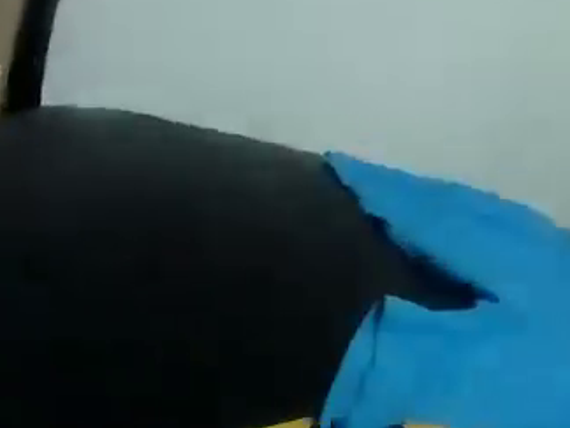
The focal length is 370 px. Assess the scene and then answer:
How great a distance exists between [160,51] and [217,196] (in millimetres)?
425

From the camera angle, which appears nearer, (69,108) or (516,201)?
(69,108)

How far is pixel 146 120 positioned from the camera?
58.6 cm

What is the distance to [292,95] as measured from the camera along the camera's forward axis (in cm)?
63.9

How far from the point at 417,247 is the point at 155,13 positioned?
1.957 ft

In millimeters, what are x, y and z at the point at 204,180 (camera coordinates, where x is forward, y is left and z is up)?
(363, 80, 34)

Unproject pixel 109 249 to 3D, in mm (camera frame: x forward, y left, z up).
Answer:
(208, 107, -18)

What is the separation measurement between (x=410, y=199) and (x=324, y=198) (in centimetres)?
12.8

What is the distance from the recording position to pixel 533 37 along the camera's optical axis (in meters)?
0.576

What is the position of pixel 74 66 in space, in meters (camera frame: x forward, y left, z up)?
(0.599, 0.419, 0.288)

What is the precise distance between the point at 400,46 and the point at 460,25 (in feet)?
0.422

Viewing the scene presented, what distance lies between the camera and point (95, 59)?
1.963 feet

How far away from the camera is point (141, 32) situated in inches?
23.09

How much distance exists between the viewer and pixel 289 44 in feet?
1.983

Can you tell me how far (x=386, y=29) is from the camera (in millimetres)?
591

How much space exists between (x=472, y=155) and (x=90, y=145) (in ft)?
2.185

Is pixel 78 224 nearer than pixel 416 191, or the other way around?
pixel 78 224

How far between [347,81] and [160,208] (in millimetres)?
463

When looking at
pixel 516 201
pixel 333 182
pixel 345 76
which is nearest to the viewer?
pixel 333 182

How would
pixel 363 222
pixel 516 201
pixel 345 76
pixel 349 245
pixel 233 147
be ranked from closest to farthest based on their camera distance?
pixel 349 245 < pixel 363 222 < pixel 233 147 < pixel 345 76 < pixel 516 201

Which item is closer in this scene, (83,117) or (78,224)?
(78,224)

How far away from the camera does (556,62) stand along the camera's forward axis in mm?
591

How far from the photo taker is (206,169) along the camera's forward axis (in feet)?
1.299
